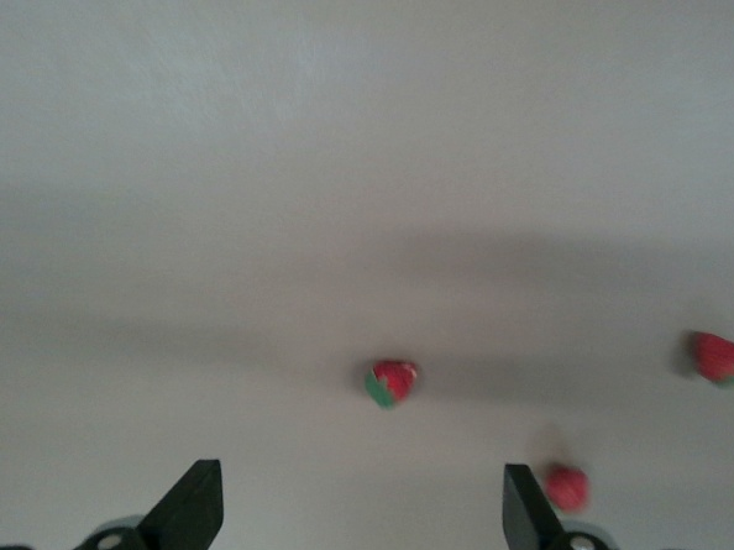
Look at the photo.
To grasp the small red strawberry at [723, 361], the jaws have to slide right.
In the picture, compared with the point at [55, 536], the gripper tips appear higher.
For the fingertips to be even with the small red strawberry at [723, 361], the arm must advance 153 millimeters.
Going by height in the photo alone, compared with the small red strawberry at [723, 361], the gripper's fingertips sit lower.
